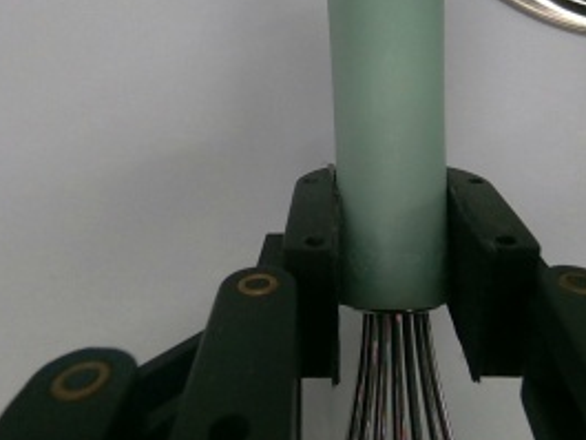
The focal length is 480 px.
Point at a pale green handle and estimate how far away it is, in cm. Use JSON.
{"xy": [399, 158], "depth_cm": 8.5}
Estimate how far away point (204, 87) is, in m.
0.142
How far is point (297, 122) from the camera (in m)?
0.143
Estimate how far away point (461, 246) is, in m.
0.086
